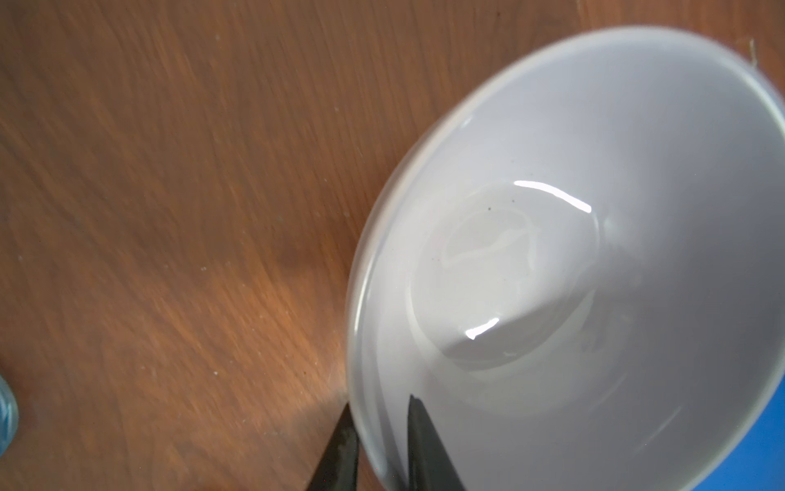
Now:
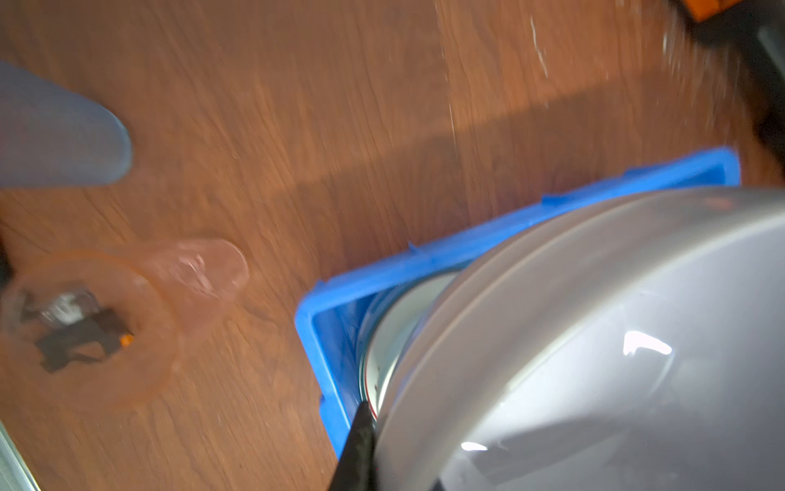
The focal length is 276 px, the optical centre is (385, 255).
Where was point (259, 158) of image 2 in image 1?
[259, 380]
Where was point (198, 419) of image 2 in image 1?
out of view
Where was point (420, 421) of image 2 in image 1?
moved
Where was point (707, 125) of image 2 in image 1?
out of view
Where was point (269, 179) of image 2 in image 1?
[283, 409]
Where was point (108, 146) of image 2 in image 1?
out of view
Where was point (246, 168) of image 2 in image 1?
[239, 402]
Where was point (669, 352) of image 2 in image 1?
moved
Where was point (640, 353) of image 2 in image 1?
moved
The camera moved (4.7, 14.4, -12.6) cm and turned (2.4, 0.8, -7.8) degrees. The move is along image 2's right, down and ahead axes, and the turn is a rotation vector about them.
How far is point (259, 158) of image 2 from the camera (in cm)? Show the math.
Match in image 1: (259, 380)
Lens distortion: small, but non-square pixels can throw off triangulation
Depth ≈ 26.5 cm
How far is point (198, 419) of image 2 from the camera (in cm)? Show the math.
Match in image 1: out of view, so can't triangulate
Depth ≈ 30.6 cm
